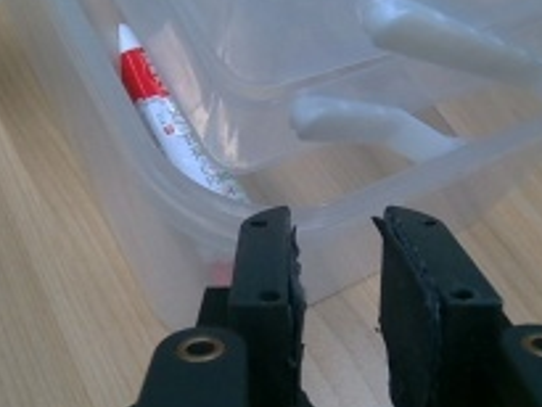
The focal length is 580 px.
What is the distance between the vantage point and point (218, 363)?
6.8 centimetres

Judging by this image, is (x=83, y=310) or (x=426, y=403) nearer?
(x=426, y=403)

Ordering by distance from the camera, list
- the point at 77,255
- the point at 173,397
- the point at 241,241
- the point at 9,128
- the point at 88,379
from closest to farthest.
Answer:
the point at 173,397, the point at 241,241, the point at 88,379, the point at 77,255, the point at 9,128

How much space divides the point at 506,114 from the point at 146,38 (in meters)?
0.189

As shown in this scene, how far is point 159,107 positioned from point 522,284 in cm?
17.6

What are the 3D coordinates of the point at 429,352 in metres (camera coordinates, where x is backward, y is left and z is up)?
(-0.078, -0.022, -0.021)

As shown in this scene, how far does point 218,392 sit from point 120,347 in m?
0.153

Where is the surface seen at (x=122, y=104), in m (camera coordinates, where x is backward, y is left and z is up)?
(-0.142, 0.036, 0.024)

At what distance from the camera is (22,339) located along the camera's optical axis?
200mm

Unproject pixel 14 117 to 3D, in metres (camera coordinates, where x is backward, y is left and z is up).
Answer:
(-0.245, 0.108, 0.036)

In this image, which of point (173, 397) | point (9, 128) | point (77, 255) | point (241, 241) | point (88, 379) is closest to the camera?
point (173, 397)

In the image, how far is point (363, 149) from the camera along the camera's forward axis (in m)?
0.275

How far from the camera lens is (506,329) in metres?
0.073

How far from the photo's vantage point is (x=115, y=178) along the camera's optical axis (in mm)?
225

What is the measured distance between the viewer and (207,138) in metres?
0.233

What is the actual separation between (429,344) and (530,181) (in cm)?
23.9

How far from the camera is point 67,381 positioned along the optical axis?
0.644ft

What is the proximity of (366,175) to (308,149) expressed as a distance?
30 mm

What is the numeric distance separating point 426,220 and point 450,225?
0.156 meters

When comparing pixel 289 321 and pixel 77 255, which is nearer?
pixel 289 321

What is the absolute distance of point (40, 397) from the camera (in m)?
0.192

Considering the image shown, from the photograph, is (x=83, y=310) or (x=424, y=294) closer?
(x=424, y=294)

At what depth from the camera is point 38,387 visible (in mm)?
194
